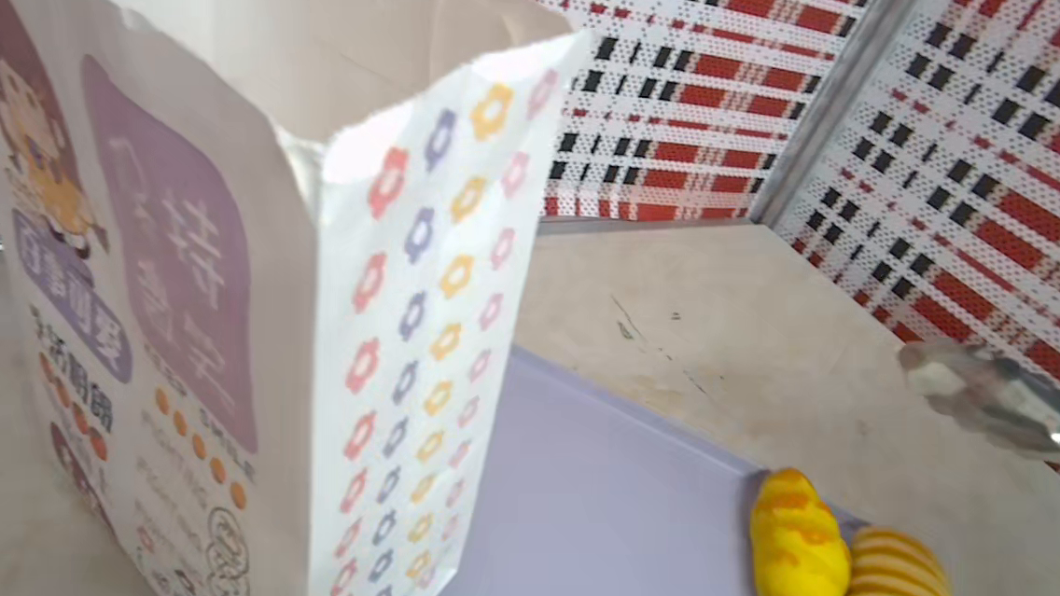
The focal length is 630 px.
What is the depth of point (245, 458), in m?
0.178
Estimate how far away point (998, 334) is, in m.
0.704
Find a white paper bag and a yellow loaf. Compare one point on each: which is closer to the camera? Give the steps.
White paper bag: pixel (238, 277), depth ≈ 13.6 cm
Yellow loaf: pixel (798, 545), depth ≈ 40.7 cm
Compare the depths: 13.6 < 40.7
Closer: white paper bag
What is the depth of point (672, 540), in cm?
42.7
